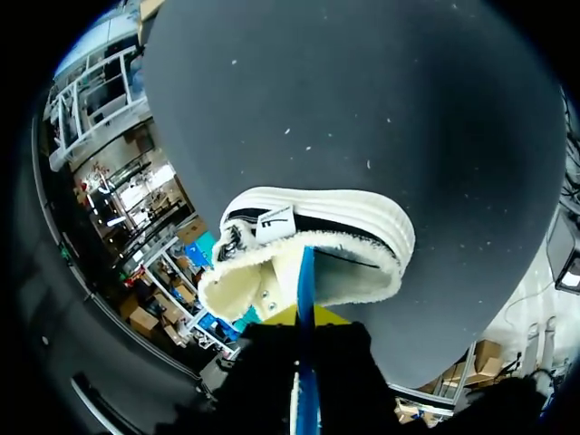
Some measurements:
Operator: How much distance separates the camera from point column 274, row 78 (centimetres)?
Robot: It's about 11.4 centimetres away.
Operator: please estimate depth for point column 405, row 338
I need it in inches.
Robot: Approximately 9.1 inches.
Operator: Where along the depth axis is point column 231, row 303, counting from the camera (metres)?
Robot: It's 0.174 metres away.
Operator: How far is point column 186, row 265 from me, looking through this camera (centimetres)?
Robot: Close to 232.1 centimetres.
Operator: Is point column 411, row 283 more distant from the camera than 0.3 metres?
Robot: No.
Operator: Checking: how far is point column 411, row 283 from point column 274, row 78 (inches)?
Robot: Best guess: 8.8 inches.
